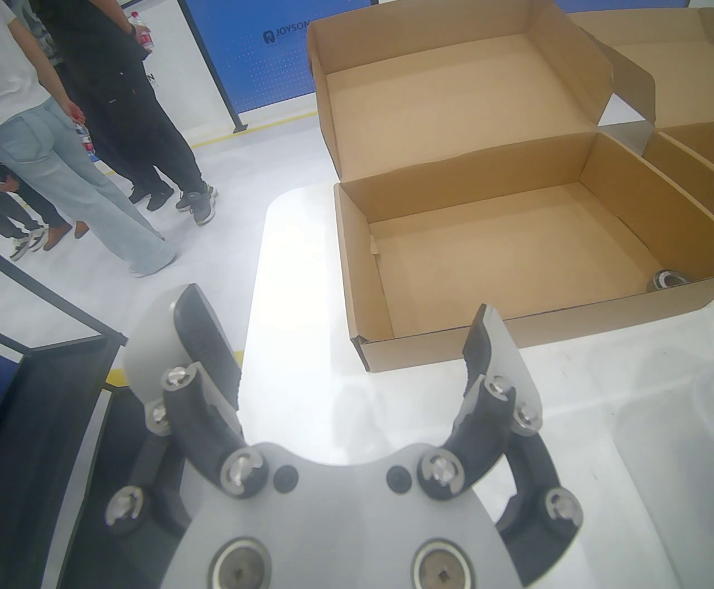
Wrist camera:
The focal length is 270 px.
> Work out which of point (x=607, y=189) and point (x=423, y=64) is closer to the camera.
Point (x=607, y=189) is closer.
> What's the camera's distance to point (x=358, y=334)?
It's roughly 194 millimeters from the lens.
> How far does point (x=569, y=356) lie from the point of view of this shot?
Roughly 221 millimeters from the viewpoint.
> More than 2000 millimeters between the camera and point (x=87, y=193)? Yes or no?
no
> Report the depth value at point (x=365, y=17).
About 338 millimeters.
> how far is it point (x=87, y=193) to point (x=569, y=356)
Roughly 1765 millimeters.
